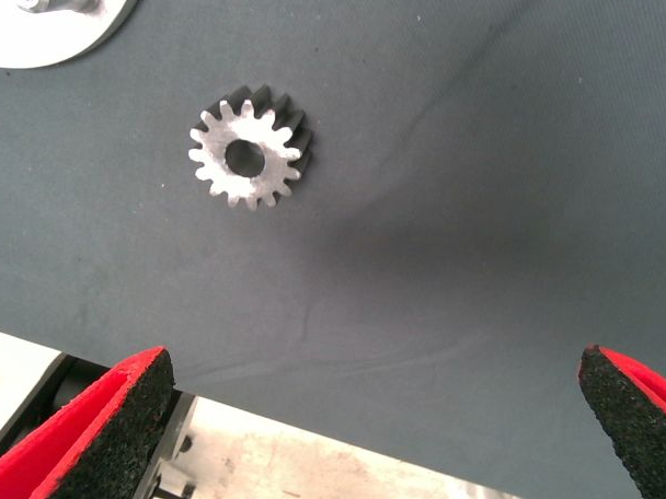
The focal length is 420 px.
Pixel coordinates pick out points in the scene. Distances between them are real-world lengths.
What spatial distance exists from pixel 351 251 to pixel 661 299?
149 millimetres

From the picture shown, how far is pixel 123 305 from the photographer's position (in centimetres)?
23.3

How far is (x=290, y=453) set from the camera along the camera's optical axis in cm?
185.8

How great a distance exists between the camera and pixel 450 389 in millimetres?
242

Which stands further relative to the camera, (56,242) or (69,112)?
(56,242)

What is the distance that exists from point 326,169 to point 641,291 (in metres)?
0.158

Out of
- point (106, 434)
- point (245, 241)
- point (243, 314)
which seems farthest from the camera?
point (243, 314)

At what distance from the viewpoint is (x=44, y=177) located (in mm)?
195

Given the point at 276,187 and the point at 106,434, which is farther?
the point at 276,187

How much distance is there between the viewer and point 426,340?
8.84 inches

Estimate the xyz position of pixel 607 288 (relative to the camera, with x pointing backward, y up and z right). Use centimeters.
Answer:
(-19.5, -1.8, 13.0)

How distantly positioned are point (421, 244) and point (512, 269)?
0.148 feet

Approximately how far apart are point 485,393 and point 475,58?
0.181 meters

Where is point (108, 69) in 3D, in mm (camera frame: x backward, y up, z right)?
(-166, 70, -87)

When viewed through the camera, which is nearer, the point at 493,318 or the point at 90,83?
the point at 90,83

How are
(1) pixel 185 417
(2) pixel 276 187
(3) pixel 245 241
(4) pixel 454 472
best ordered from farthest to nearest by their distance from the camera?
(1) pixel 185 417, (4) pixel 454 472, (3) pixel 245 241, (2) pixel 276 187

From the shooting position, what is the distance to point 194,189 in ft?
0.626

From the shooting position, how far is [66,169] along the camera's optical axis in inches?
7.53

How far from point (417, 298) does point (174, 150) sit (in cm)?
13.2

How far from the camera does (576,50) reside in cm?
14.6

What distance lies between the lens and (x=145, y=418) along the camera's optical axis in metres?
0.083

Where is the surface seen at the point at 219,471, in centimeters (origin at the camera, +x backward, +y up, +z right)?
(-199.1, -106.6, -54.4)

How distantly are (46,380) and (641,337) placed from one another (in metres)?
0.587
